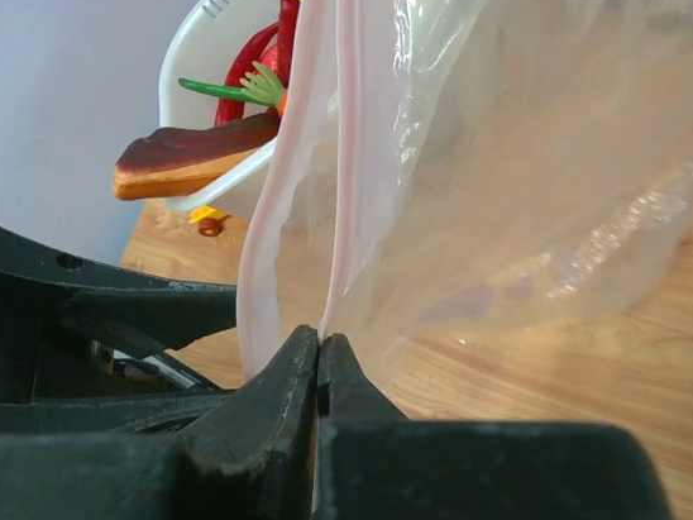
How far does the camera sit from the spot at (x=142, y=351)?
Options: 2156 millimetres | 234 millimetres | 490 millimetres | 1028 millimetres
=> 234 millimetres
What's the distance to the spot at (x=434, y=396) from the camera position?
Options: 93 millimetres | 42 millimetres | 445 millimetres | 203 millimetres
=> 445 millimetres
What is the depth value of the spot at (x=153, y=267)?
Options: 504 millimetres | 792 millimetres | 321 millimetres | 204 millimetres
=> 792 millimetres
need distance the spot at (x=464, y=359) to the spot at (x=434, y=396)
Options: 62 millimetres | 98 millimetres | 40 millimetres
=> 40 millimetres
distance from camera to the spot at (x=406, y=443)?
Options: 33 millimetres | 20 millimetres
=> 33 millimetres
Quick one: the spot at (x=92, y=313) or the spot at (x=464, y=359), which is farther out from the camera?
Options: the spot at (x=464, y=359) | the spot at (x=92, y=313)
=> the spot at (x=464, y=359)
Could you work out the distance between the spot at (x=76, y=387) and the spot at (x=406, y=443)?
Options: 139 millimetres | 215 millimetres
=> 215 millimetres
